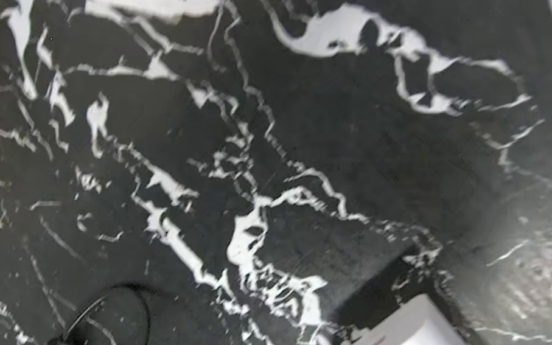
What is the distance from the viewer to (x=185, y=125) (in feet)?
0.556

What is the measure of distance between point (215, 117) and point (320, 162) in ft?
0.146

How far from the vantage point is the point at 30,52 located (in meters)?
0.190

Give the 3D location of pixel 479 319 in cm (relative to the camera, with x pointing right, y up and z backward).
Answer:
(7.5, -5.1, -13.8)

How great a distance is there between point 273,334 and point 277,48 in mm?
105

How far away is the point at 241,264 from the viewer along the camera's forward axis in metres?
0.168

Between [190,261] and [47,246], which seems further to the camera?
[47,246]

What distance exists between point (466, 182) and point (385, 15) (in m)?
0.060

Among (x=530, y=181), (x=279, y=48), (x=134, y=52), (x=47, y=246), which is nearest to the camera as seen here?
(x=530, y=181)

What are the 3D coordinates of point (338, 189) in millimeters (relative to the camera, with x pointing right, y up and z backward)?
(24, -6, -151)

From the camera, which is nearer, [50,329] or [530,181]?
[530,181]

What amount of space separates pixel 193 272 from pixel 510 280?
125 millimetres

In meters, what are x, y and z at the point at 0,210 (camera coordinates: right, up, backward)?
(-0.127, -0.018, -0.207)

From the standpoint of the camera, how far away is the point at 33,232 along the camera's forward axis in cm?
20.3

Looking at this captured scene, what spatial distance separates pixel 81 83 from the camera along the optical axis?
0.183 meters

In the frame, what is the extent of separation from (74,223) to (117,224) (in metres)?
0.023

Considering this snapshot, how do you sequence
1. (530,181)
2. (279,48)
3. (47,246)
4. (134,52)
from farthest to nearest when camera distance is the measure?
(47,246)
(134,52)
(279,48)
(530,181)

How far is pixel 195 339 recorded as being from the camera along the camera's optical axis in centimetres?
18.0

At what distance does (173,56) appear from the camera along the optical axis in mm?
168

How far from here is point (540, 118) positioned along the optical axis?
125 millimetres

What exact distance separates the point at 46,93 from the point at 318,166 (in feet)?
0.398

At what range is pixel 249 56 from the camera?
15.7 cm

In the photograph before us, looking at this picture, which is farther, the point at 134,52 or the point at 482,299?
the point at 134,52
